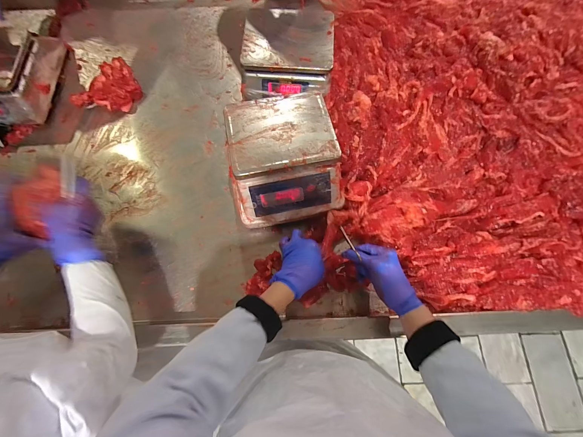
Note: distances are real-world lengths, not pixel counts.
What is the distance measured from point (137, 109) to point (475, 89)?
84.0 centimetres

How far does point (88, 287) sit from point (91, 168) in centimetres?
38.8

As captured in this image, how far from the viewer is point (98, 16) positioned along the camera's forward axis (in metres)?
0.800

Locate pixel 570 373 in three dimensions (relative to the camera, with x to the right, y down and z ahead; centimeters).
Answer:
(126.2, 70.4, 118.8)

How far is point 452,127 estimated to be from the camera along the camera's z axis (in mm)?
576

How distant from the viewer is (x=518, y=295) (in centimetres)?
50.3

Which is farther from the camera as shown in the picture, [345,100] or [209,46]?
[209,46]

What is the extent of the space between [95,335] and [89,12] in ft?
3.152

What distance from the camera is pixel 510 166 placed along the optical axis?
54.8 cm

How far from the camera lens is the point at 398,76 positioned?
680 mm

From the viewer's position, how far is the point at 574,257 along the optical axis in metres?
0.515

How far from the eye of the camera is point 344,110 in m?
0.627

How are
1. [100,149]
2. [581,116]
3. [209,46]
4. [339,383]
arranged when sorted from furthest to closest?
[209,46], [100,149], [581,116], [339,383]

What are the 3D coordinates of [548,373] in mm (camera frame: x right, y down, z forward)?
(1164, 700, 1187)

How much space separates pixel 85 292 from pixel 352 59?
0.764 meters

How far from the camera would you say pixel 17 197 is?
452 mm

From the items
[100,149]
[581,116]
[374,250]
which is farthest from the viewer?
[100,149]

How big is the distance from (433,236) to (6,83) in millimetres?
1024

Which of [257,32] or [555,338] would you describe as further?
[555,338]

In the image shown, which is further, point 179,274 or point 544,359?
point 544,359

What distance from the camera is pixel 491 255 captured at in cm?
52.8

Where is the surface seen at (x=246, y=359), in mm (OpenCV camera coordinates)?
(-60, 188, 350)

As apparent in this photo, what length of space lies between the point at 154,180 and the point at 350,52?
624 mm
